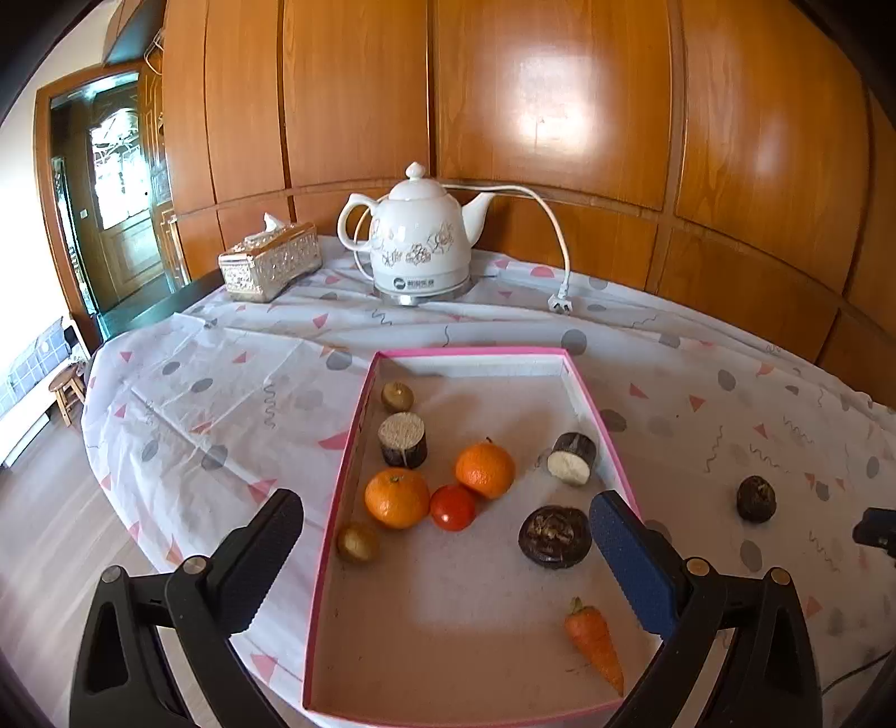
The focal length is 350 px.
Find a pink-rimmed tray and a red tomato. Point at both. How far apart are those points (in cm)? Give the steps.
Pink-rimmed tray: pixel (446, 630), depth: about 15.9 cm
Red tomato: pixel (452, 504), depth: about 20.2 cm
Difference across the image: about 6.6 cm
Depth difference = 20.2 - 15.9 = 4.3 cm
Total distance = sqrt(difference across the image^2 + depth difference^2) = sqrt(6.6^2 + 4.3^2) = 7.9 cm
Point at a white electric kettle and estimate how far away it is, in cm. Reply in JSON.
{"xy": [421, 241], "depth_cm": 42.0}
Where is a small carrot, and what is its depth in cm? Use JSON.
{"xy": [586, 625], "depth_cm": 14.0}
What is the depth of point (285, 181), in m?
0.631
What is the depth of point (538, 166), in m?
0.431
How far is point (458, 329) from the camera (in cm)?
38.5
